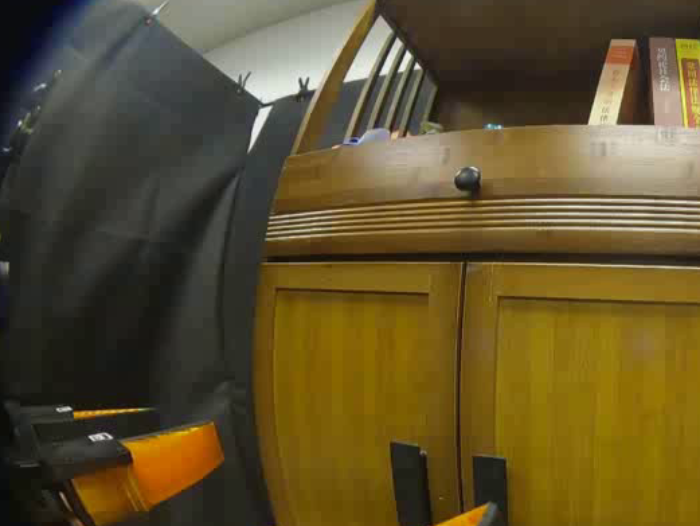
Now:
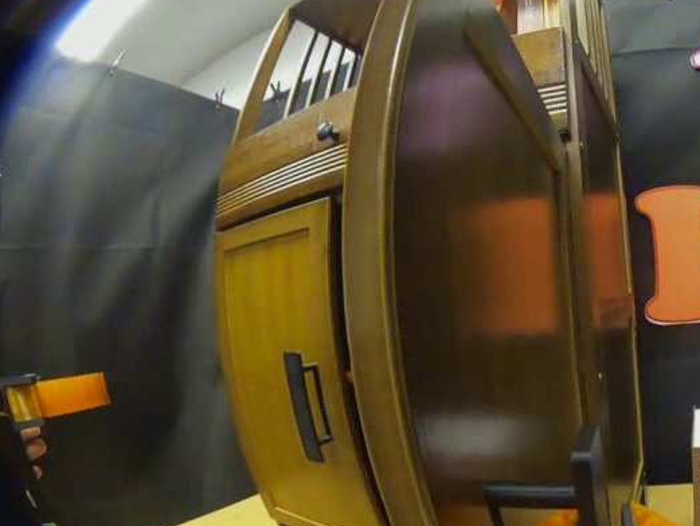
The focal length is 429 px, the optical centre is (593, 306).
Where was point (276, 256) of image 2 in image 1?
[365, 313]
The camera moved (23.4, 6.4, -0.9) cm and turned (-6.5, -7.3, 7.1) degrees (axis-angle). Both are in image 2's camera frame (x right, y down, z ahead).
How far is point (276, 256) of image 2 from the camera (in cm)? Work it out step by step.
Same point in image 1: (365, 313)
Lens distortion: too large to triangulate
Depth ≈ 45.5 cm
